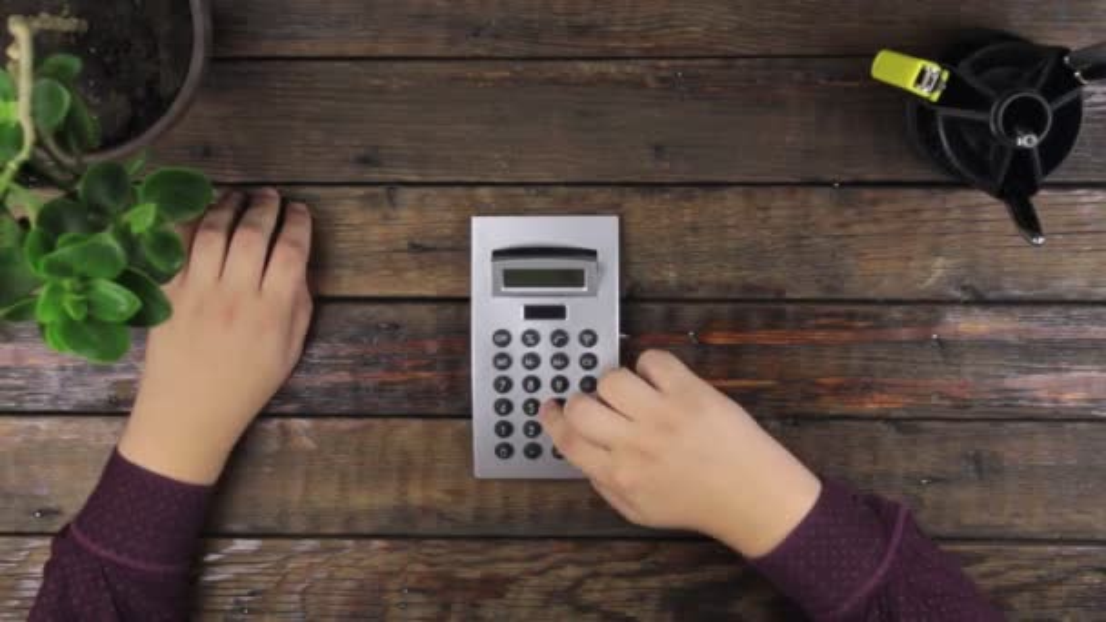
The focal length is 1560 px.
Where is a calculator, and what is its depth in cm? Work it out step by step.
Position in the image: (537, 331)
Edges: (510, 477), (559, 217)
Size in the image = sqrt((559 - 510)^2 + (477 - 217)^2) = 265 px
Actual size ≈ 15.8 cm
Distance from the camera = focal length * actual size / size in the image = 1560 * 15.8 / 265 = 93.0 cm
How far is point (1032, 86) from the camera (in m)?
0.841
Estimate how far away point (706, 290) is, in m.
0.938
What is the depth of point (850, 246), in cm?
93.3
